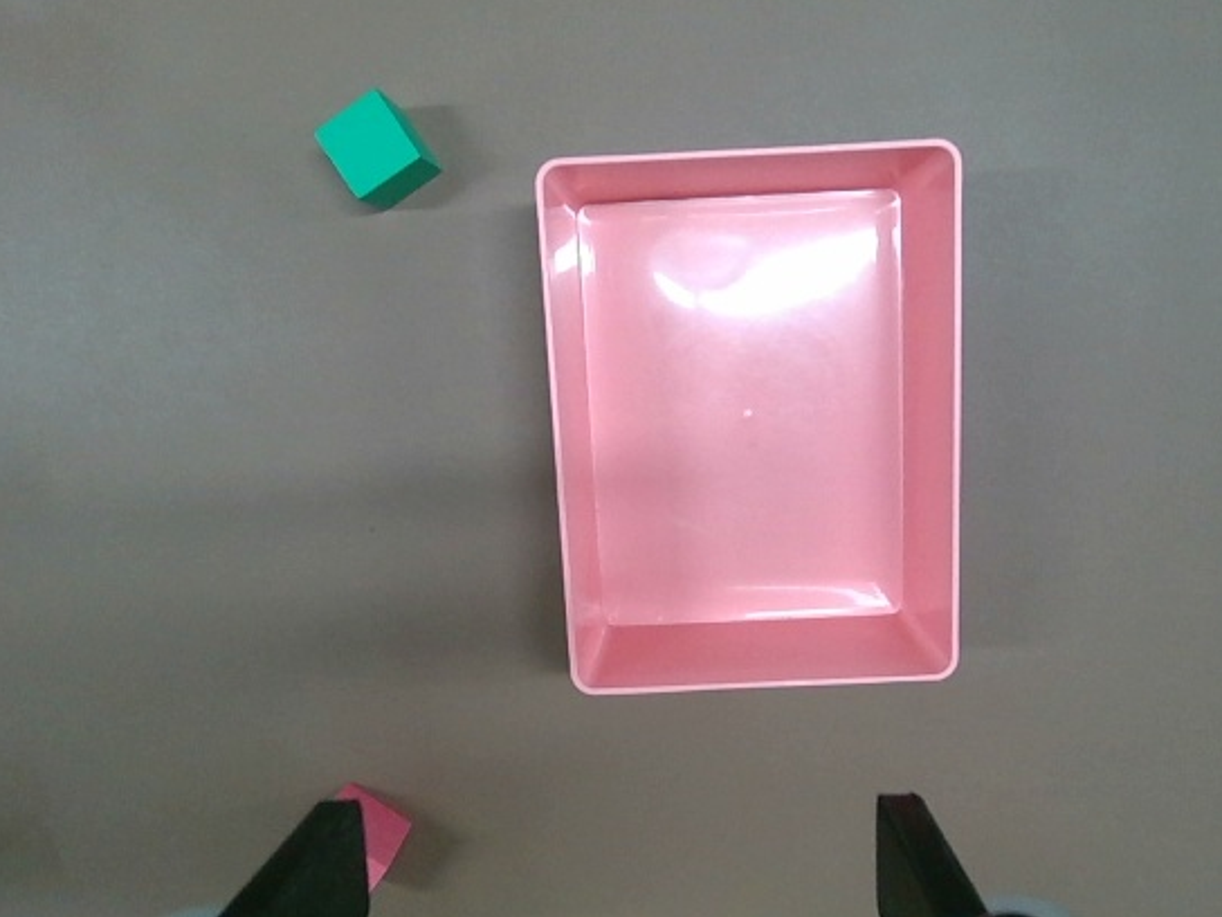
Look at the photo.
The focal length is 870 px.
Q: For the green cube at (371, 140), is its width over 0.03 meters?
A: yep
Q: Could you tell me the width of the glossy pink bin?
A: 0.247 meters
